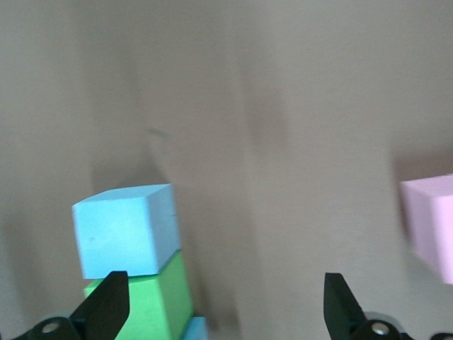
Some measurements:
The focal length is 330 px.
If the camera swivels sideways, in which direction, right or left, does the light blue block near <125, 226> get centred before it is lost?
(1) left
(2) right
1
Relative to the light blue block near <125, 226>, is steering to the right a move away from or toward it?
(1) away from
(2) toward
1
